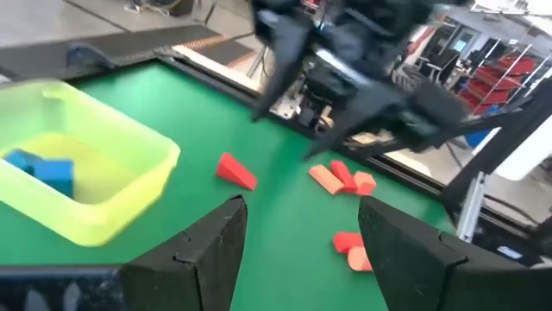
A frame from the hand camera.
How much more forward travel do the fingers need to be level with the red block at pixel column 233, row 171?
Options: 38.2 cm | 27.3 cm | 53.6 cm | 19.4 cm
27.3 cm
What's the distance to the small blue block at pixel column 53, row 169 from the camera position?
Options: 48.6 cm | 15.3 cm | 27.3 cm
27.3 cm
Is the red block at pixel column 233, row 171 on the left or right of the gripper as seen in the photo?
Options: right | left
left
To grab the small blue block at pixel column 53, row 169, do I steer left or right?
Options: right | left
left
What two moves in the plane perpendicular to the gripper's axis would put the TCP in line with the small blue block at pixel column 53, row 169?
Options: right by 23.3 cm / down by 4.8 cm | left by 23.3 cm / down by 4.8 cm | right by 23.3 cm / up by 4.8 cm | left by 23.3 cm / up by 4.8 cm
left by 23.3 cm / down by 4.8 cm
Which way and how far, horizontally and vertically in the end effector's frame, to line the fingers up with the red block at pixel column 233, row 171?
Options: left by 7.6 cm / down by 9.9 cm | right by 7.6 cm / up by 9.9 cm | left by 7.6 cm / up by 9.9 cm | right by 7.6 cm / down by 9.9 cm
left by 7.6 cm / down by 9.9 cm
